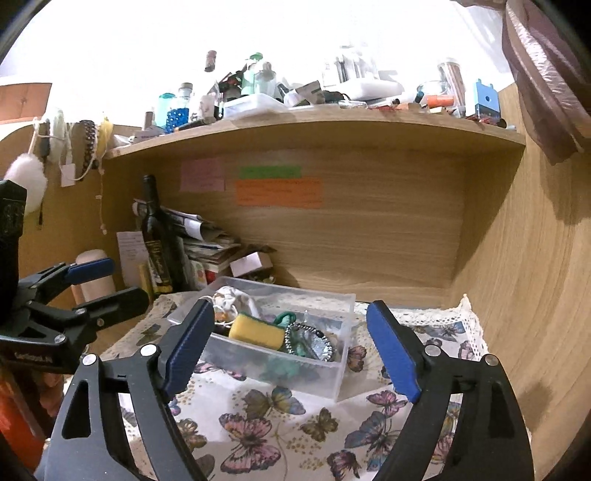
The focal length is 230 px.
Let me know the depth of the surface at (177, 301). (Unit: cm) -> The camera is 37.5 cm from the surface at (177, 301).
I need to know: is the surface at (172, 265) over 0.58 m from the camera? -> No.
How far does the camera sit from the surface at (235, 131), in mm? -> 270 mm.
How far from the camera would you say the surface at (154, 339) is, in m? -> Approximately 0.328 m.
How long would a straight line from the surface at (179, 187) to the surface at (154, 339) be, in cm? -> Looks like 41.0 cm.
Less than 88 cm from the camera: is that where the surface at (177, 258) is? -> Yes.
